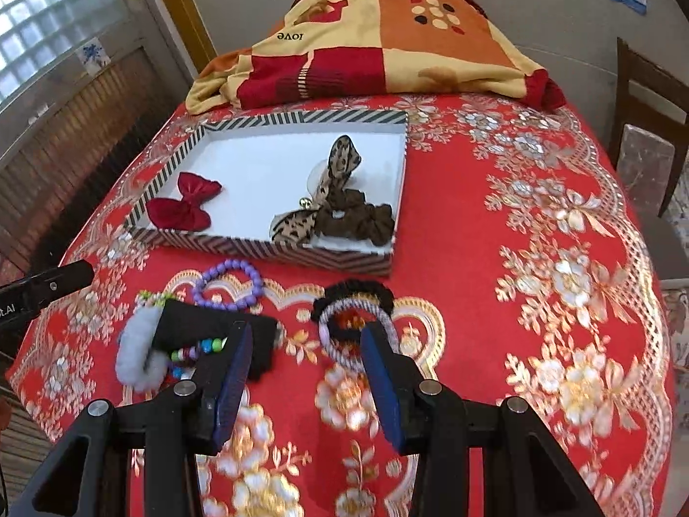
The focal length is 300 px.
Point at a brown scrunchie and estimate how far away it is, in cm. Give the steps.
Position in the image: (362, 221)
Opposite edges: (320, 208), (394, 223)
Apparent span = √((394 - 320)² + (223 - 208)²) = 76 px
Actual span ≈ 7.1 cm
Distance from the camera = focal length × actual span / apparent span = 300 × 7.1 / 76 = 28.0 cm
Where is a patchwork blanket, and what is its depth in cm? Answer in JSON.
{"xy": [362, 29], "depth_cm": 44.6}
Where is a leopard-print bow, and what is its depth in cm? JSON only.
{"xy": [294, 225], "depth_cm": 26.0}
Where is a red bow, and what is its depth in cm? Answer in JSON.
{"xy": [183, 214], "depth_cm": 34.3}
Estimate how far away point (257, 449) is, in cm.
19.2
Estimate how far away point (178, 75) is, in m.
0.743
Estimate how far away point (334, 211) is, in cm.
29.8
